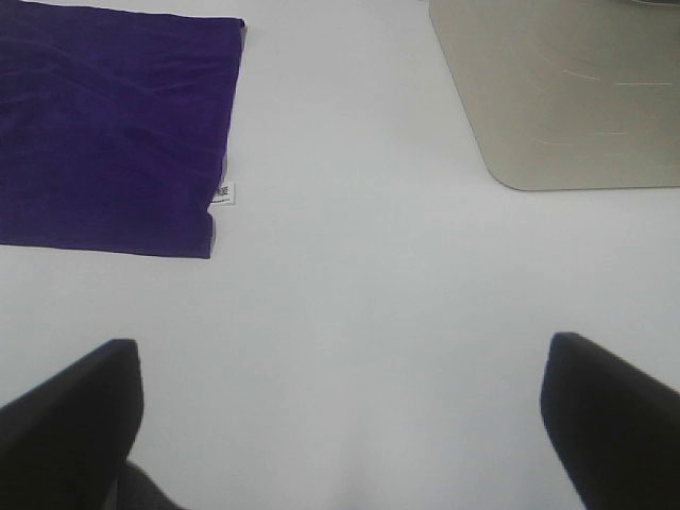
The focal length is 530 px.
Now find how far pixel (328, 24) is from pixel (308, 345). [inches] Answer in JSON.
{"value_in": 14.8}

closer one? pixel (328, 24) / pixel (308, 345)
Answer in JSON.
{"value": "pixel (308, 345)"}

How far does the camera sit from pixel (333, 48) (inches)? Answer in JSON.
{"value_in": 22.3}

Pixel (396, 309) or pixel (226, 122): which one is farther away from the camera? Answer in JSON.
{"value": "pixel (226, 122)"}

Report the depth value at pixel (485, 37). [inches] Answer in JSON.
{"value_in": 17.5}

